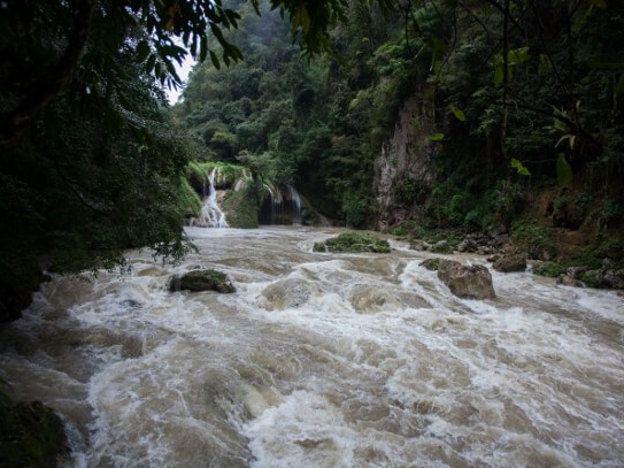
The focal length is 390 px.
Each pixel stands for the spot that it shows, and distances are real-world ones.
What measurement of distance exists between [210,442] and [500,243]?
36.8ft

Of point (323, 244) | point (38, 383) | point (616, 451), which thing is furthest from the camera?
point (323, 244)

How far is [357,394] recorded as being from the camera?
3.66 metres

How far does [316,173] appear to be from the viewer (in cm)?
2380

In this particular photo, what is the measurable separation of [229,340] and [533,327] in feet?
13.8

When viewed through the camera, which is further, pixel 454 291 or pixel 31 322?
pixel 454 291

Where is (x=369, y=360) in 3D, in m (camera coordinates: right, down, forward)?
(0.65, 1.42, 4.36)

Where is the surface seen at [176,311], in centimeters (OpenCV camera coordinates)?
(-198, 113, 576)

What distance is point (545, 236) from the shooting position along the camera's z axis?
10366 millimetres

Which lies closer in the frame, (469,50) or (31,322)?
(31,322)

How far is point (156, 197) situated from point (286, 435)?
132 inches

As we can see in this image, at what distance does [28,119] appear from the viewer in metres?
1.24

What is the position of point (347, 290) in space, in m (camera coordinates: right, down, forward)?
(0.64, 1.01, 6.94)

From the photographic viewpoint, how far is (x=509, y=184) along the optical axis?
40.1 feet

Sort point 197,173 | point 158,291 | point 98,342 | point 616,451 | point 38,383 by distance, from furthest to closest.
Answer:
1. point 197,173
2. point 158,291
3. point 98,342
4. point 38,383
5. point 616,451

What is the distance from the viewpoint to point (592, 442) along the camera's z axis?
3.06m

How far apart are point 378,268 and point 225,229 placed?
10.7m

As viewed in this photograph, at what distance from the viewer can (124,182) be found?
4.72 meters

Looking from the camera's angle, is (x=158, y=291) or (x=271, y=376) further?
(x=158, y=291)

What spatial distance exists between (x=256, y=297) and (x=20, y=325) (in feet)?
10.3

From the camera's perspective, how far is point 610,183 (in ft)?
29.7

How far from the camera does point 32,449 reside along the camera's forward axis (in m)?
2.48

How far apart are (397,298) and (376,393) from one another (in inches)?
112
